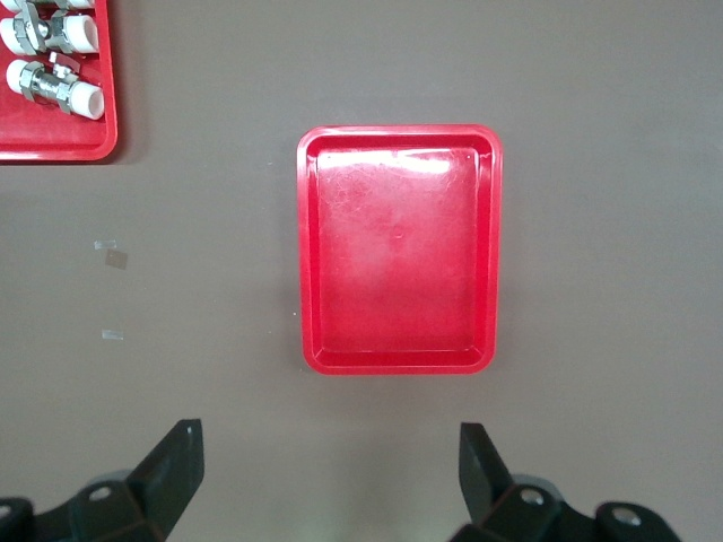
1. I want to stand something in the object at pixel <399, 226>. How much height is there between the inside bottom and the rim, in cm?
3.0 cm
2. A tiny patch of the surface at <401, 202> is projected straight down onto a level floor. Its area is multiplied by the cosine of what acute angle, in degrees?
0 deg
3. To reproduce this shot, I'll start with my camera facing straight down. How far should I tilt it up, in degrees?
9 deg
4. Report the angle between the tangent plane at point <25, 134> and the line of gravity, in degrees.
88 deg
